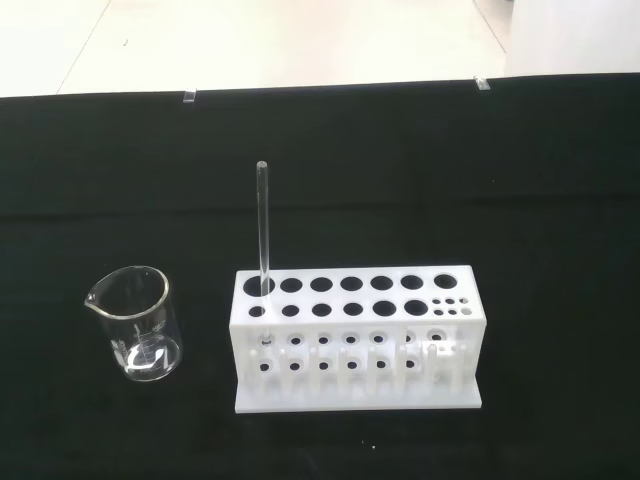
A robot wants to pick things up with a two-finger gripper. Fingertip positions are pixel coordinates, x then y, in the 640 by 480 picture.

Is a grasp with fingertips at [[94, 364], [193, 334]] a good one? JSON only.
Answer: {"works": false, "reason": "slips"}

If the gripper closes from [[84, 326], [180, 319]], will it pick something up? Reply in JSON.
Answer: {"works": true}

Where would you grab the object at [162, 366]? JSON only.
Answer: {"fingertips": [[84, 329], [180, 297]]}

